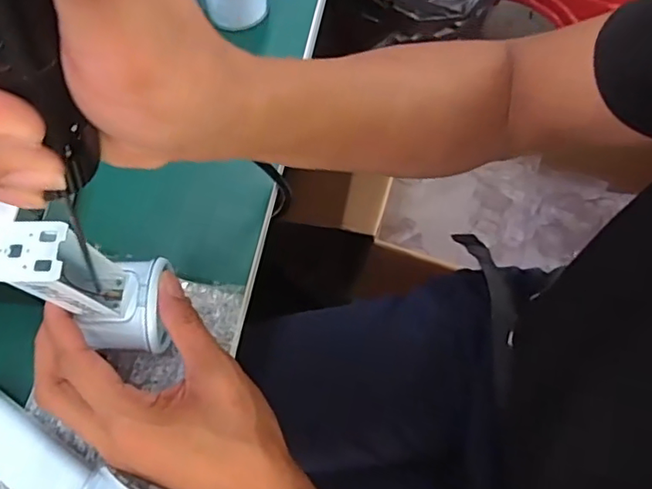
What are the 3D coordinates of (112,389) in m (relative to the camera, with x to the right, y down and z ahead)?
(-0.111, 0.074, 0.288)

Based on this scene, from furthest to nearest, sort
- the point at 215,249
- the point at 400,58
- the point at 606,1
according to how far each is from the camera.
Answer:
the point at 606,1, the point at 215,249, the point at 400,58

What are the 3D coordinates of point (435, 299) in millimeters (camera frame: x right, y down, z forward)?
(93, 45, 518)

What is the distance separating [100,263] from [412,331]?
282 mm

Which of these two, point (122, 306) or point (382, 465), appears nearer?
point (122, 306)

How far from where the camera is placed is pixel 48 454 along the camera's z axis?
1.049 feet

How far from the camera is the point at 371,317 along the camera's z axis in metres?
0.506

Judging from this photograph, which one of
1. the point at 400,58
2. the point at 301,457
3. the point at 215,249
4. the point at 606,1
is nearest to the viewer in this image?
the point at 400,58

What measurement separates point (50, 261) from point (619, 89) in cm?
27.6

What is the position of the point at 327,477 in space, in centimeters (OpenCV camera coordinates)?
(-0.3, 19.1, 49.9)

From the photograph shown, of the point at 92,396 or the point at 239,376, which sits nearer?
the point at 92,396

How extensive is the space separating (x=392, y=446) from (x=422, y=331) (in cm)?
9.6

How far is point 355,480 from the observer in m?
0.505

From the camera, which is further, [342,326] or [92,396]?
[342,326]

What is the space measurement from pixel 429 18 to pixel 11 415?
23.48 inches

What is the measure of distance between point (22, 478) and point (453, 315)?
0.346 m

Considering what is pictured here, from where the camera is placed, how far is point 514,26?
1390 mm

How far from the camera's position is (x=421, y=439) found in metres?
0.503

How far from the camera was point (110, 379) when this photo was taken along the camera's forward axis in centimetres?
29.0

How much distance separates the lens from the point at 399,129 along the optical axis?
26.8 centimetres

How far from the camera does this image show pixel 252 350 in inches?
18.60

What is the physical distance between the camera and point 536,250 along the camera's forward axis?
3.828 feet

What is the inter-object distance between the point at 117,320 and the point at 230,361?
7.0 cm
